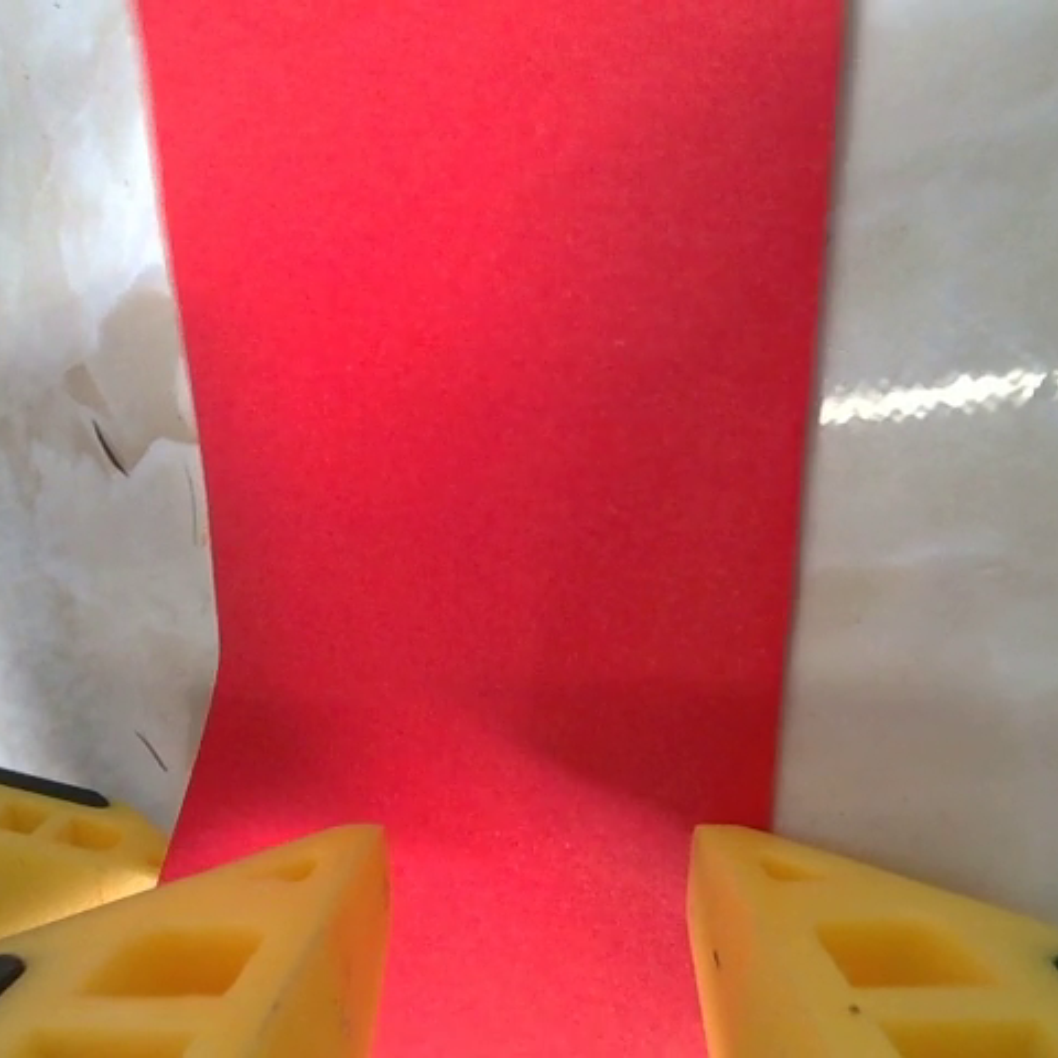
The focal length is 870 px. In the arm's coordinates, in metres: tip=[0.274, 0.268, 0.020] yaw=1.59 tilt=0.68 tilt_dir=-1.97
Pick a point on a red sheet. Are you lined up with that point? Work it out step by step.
Red sheet: at (499, 243)
Where the gripper would land, going straight down: (592, 827)
Error right in the image ~ -0.011 m
Error up in the image ~ 0.065 m
Image right, in the arm's axes = (cos(yaw), sin(yaw)) = (cos(1.59), sin(1.59)) = (-0.019, 1.000)
Image up, in the arm's axes = (-sin(yaw), cos(yaw)) = (-1.000, -0.019)
Move = error right * image right + error up * image up = -0.011 * (-0.019, 1.000) + 0.065 * (-1.000, -0.019) = (-0.065, -0.012) m
Target = tip + move = (0.274, 0.268) + (-0.065, -0.012) = (0.209, 0.256) m
Distance to move = sqrt((-0.065)**2 + (-0.012)**2) = 0.066 m
Lined up (within 0.02 m)? 0.066 >= 0.02, so no
